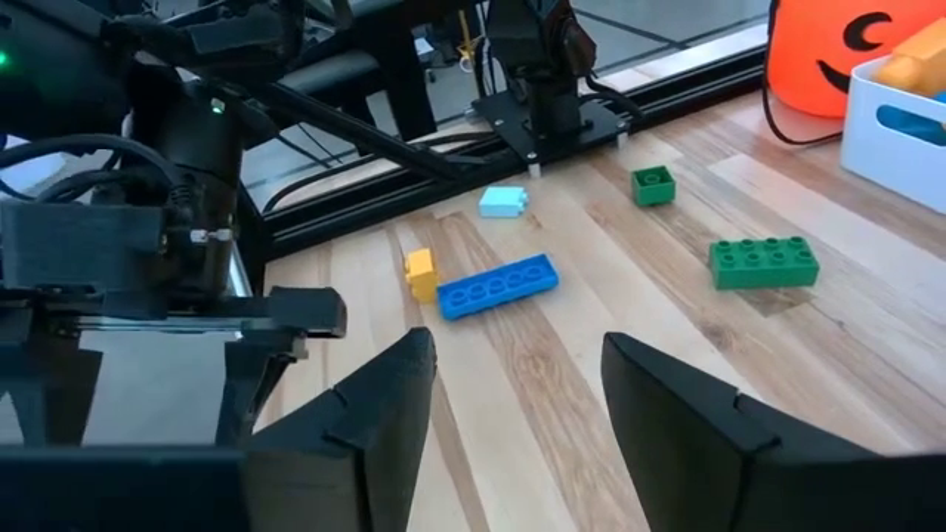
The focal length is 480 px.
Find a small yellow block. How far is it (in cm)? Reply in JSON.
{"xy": [422, 278], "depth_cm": 39.5}
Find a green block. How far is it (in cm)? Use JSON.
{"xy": [773, 263], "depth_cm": 33.5}
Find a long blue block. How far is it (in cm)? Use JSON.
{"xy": [467, 296], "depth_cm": 39.1}
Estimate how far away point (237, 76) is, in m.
0.263
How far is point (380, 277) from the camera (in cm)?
45.1
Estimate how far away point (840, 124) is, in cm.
47.6
